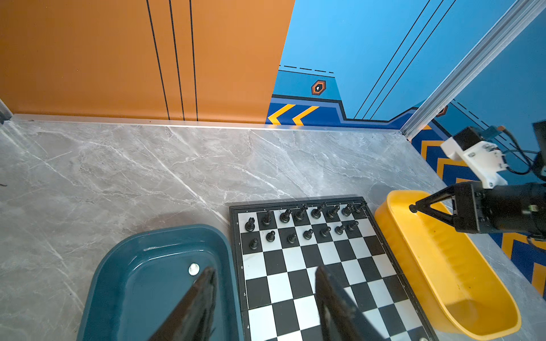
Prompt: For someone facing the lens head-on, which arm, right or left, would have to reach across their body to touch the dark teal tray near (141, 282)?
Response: left

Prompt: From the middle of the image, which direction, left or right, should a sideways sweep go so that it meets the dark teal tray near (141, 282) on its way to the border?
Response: left

